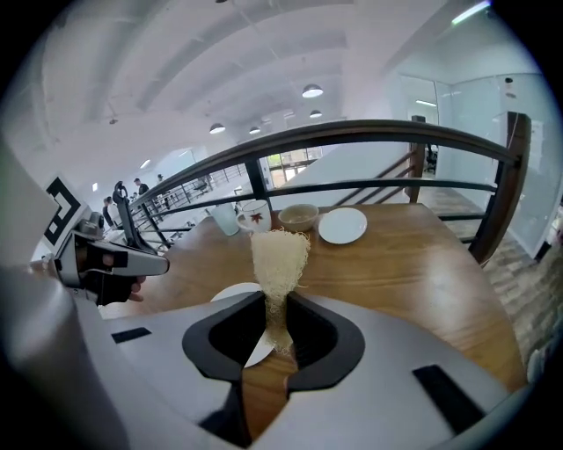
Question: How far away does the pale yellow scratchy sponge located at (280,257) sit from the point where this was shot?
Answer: 4.0 in.

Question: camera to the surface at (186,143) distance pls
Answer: 121.8 in.

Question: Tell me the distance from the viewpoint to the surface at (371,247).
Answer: 10.5 in.

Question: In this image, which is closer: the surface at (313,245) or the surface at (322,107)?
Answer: The surface at (313,245).

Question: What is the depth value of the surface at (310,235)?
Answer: 14.1 in.

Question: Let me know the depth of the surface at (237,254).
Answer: 14.1 in.

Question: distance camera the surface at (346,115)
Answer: 124.8 in.

